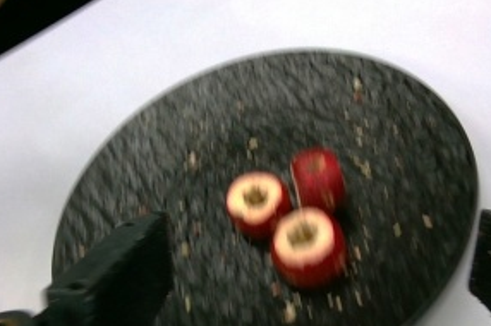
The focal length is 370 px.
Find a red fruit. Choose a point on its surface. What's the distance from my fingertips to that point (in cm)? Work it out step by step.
Where the fingertips would meet: at (317, 217), depth: about 11.2 cm
Red fruit: at (256, 199), depth: about 17.5 cm
Ahead = object depth - fingertip depth = 17.5 - 11.2 = 6.3 cm
Right of the fingertips: about -2.3 cm
Down from the fingertips: about -0.4 cm
Straight-line distance = sqrt(ahead^2 + right^2 + down^2) = sqrt(6.3^2 + (-2.3)^2 + (-0.4)^2) = 6.7 cm
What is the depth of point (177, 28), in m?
0.36
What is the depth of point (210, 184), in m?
0.21
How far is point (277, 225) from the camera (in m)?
0.17
